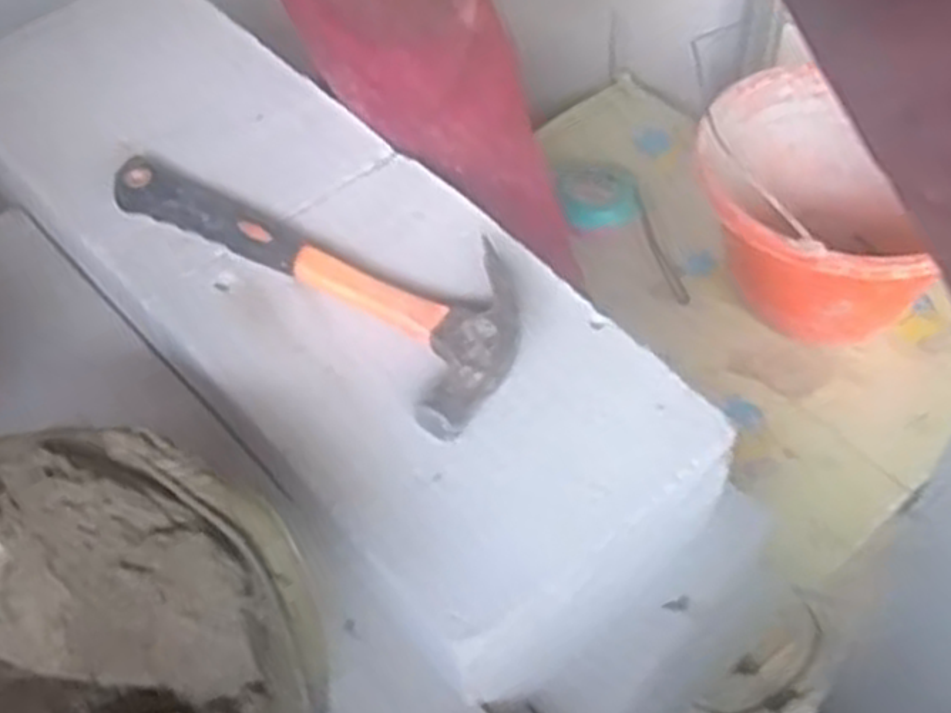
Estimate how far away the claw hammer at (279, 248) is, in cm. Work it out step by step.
Edges: (128, 158), (477, 410)
Actual size across the view ≈ 26.2 cm
Size in pixels = √((477 - 128)² + (410 - 158)²) = 430 px
Focal length ≈ 1110 px
Distance from the camera = focal length × actual size / size in pixels = 1110 × 26.2 / 430 = 67.6 cm
